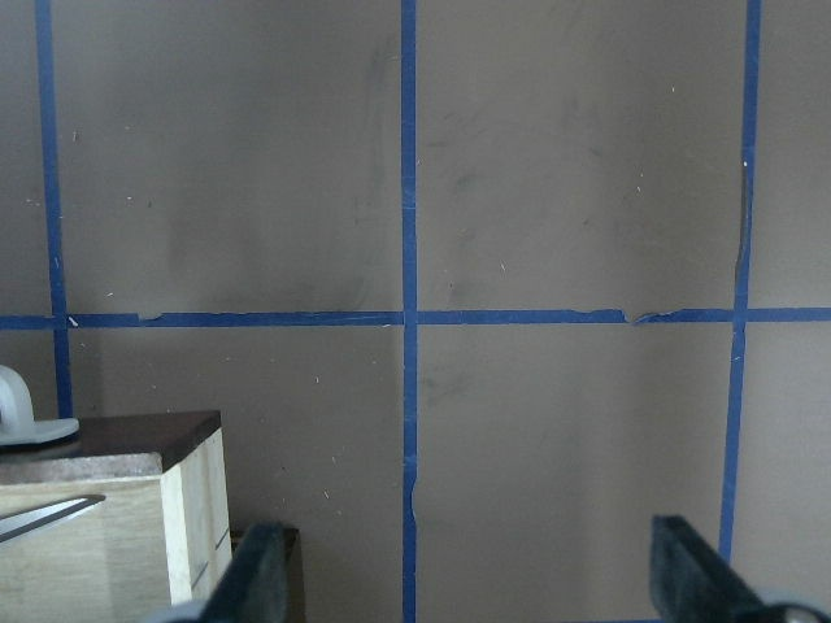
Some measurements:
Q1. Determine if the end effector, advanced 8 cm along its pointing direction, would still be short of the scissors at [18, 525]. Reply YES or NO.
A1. YES

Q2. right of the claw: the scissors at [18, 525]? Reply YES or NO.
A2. NO

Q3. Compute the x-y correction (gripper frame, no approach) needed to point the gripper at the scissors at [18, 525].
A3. left: 21.2 cm, down: 6.2 cm

